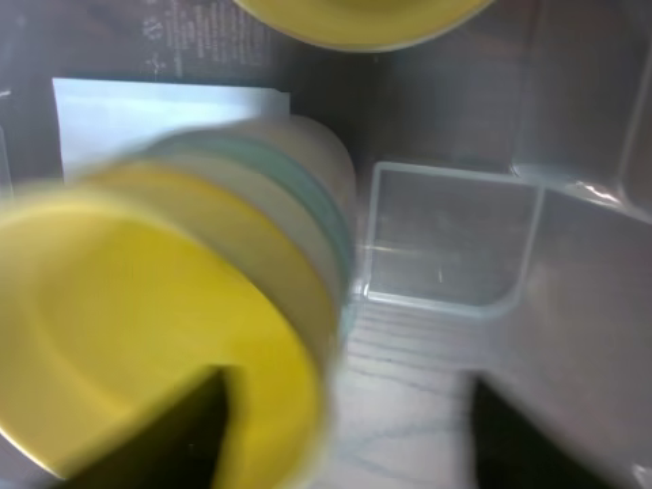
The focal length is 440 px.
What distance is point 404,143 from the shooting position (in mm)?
200

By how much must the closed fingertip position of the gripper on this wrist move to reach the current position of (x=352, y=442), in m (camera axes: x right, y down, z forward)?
(0.012, 0.083, 0.166)

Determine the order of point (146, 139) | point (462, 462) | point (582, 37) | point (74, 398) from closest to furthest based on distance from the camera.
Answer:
point (74, 398)
point (582, 37)
point (146, 139)
point (462, 462)

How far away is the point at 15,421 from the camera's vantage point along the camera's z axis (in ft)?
0.308

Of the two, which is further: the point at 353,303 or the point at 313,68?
the point at 353,303

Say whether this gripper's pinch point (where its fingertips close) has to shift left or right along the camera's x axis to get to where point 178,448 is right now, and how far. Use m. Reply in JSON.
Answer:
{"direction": "left", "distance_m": 0.027}

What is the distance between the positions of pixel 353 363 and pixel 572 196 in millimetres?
139

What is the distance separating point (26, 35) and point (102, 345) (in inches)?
7.43

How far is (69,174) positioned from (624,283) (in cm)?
28.4

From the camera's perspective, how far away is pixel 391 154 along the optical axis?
0.203 meters

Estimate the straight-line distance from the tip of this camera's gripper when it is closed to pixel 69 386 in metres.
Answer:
0.065

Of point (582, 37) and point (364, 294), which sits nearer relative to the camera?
point (582, 37)

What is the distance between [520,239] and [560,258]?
2.1 centimetres

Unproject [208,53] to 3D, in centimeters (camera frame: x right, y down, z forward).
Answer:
(-5.4, -8.8, 20.3)

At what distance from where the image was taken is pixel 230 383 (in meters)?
0.097

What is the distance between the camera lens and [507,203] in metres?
0.200

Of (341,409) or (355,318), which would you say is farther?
(341,409)

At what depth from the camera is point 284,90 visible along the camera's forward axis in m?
0.202

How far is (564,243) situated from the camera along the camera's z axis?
0.201 m

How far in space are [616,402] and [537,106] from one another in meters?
0.156

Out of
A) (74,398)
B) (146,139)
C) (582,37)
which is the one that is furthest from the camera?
(146,139)

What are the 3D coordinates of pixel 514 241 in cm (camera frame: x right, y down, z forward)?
(8.9, -0.2, 20.4)

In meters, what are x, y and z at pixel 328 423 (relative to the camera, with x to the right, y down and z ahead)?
(0.002, 0.105, 0.260)

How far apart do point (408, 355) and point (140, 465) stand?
0.188 m

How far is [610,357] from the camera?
0.698 feet

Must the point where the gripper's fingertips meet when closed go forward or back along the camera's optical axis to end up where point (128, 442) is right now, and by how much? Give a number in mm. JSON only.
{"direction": "back", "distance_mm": 27}

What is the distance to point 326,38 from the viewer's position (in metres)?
0.134
